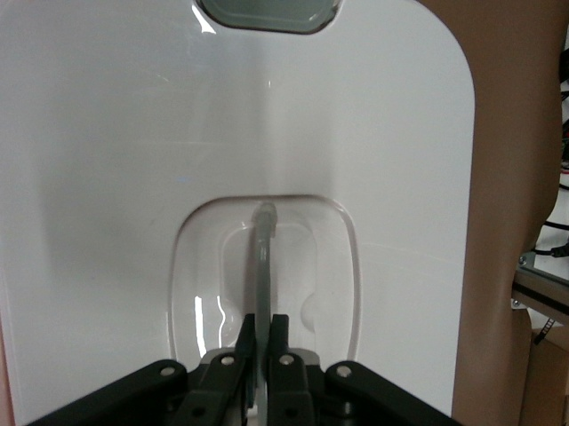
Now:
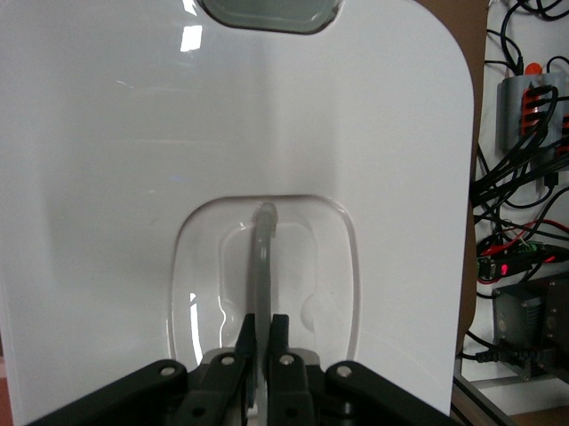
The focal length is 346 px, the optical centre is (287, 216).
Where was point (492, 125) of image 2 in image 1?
out of view
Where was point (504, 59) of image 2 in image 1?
out of view
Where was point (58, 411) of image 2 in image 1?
on the gripper
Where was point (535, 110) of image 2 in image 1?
out of view
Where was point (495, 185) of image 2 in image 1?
out of view
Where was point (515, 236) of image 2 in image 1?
out of view
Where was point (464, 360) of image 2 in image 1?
[538, 256]
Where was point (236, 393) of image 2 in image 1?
on the gripper
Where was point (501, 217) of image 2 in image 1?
out of view
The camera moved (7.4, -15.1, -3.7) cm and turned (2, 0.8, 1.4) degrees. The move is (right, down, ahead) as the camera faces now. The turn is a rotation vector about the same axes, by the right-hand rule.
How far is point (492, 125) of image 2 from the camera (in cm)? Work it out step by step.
Match in image 1: out of view, so can't triangulate
Depth ≈ 47.0 cm
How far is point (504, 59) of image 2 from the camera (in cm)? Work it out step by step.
Match in image 1: out of view, so can't triangulate
Depth ≈ 46.1 cm
